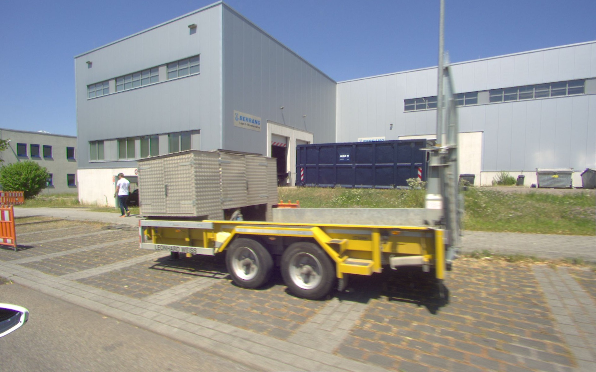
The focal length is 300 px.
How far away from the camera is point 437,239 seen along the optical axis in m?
3.21

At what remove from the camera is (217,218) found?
522 centimetres

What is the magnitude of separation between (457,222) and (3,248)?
10705 mm

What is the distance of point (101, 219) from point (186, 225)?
9.75m

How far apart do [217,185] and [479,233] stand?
6332mm

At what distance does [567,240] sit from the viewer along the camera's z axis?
6.53 m

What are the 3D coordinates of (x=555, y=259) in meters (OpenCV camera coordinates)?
(4.32, 1.10, 5.13)

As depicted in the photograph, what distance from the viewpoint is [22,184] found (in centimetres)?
2691

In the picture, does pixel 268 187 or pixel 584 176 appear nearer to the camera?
pixel 268 187

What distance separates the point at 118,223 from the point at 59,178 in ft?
121

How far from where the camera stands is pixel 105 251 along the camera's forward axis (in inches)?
290

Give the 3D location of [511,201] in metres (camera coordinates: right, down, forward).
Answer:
(7.18, 0.32, 10.26)

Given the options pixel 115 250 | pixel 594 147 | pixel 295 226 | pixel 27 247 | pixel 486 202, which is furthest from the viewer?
pixel 594 147

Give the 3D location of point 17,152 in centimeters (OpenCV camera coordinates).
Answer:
(-3311, -445, 3595)

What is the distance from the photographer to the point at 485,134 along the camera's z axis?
2774 centimetres

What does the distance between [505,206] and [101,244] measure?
1220 cm

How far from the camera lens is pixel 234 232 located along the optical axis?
4.48m

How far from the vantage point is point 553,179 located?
22.4m

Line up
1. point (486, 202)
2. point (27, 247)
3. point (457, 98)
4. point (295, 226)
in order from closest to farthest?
point (457, 98)
point (295, 226)
point (27, 247)
point (486, 202)

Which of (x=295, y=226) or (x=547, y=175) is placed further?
(x=547, y=175)

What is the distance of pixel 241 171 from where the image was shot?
19.4 ft

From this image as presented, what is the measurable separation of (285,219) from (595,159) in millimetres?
29603

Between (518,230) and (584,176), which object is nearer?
(518,230)
